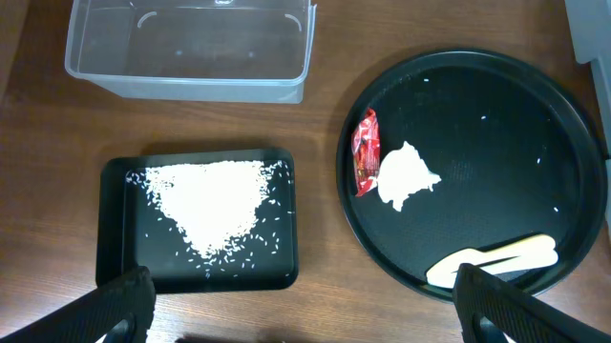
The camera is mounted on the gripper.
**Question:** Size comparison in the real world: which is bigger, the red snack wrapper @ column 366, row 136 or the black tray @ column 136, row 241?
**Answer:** The black tray

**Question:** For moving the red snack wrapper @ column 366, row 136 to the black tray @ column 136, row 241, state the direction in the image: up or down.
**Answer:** Down

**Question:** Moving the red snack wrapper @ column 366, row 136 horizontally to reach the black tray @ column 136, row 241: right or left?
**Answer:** Left

